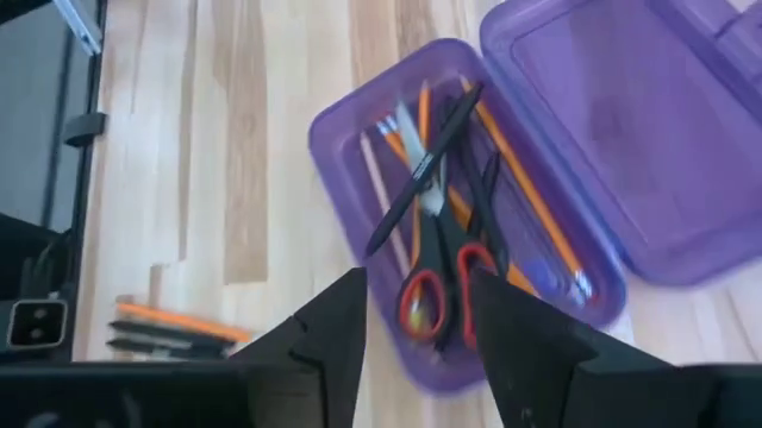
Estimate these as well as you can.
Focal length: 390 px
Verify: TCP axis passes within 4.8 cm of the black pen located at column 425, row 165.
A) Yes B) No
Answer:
A)
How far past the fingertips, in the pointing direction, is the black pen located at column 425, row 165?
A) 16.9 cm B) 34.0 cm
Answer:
A)
